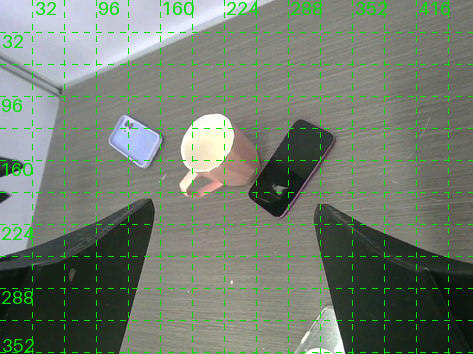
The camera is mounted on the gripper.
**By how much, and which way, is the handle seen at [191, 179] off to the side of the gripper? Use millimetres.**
left: 61 mm

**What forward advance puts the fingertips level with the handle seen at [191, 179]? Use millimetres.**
around 166 mm

